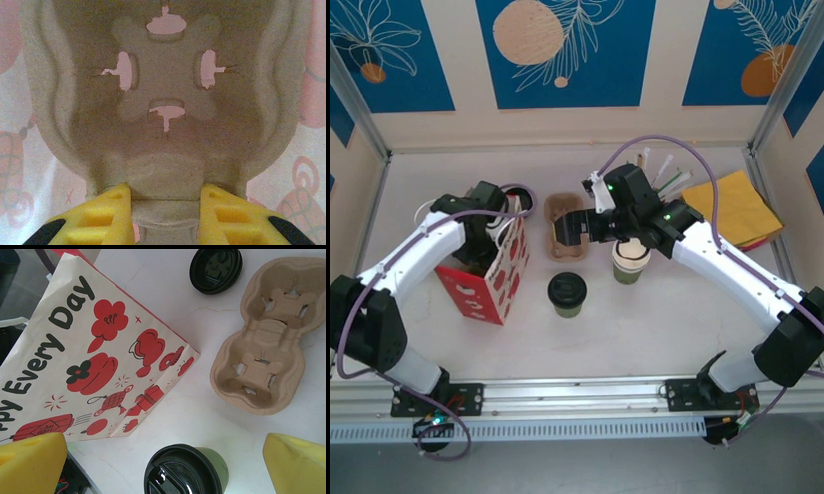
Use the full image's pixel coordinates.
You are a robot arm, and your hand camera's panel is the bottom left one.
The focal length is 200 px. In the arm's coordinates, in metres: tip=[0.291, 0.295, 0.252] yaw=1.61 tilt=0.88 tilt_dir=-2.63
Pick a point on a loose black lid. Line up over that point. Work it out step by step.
Loose black lid: at (216, 270)
Going straight down, the gripper lands at: (242, 434)
Gap right in the image ≈ -0.009 m
Gap up in the image ≈ 0.280 m
Image right, in the arm's axes = (cos(yaw), sin(yaw)) = (cos(1.61), sin(1.61)) = (-0.039, 0.999)
Image up, in the arm's axes = (-sin(yaw), cos(yaw)) = (-0.999, -0.039)
Move = gap right × image right + gap up × image up = -0.009 × (-0.039, 0.999) + 0.280 × (-0.999, -0.039) = (-0.279, -0.020) m
Goal = tip + move = (0.291, 0.295) + (-0.279, -0.020) = (0.012, 0.275) m
Length of the move = √((-0.279)² + (-0.020)²) = 0.280 m
Lined up to begin with (within 0.02 m)? 0.280 ≥ 0.02, so no
